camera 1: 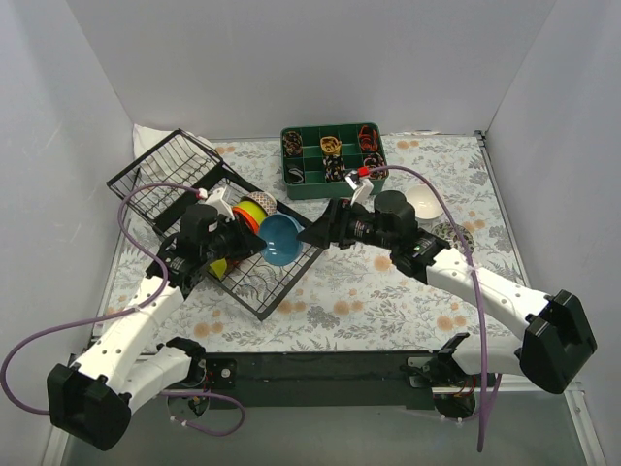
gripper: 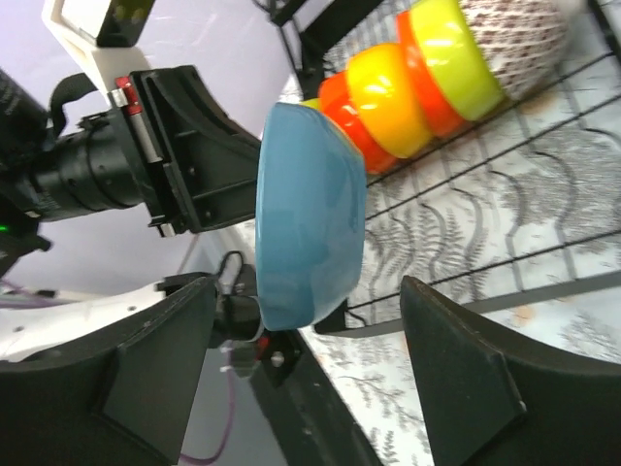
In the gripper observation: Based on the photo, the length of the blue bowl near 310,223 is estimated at 99 millimetres.
